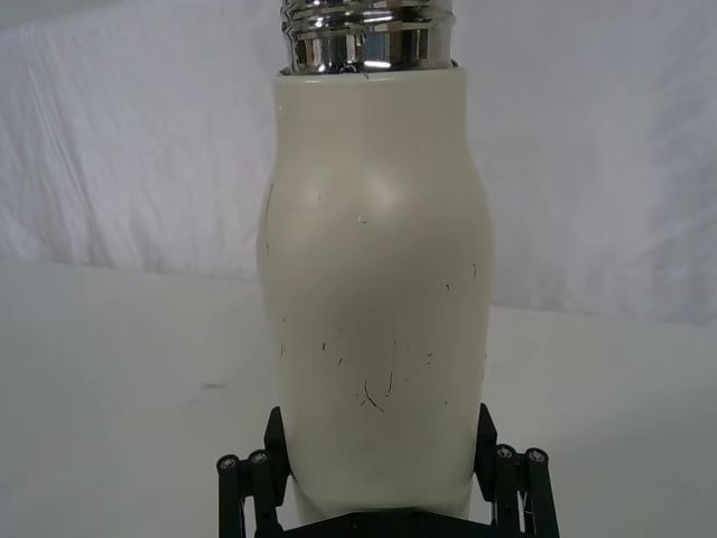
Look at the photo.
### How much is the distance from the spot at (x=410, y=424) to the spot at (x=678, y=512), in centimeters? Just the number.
18.3

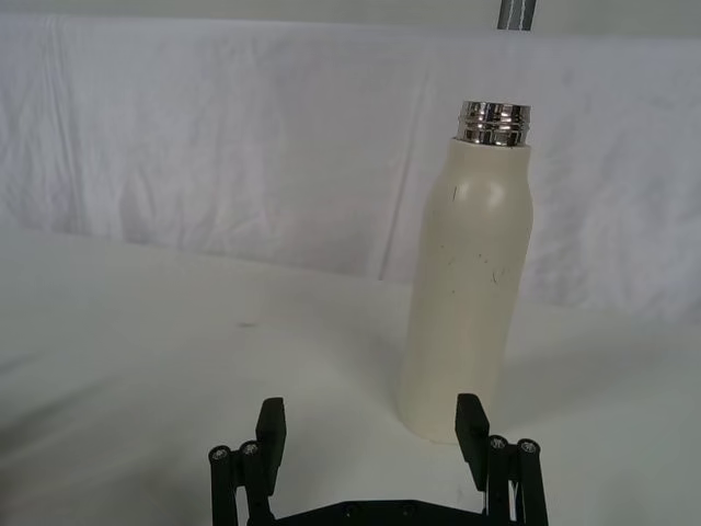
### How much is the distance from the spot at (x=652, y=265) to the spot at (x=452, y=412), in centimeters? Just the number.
42.7

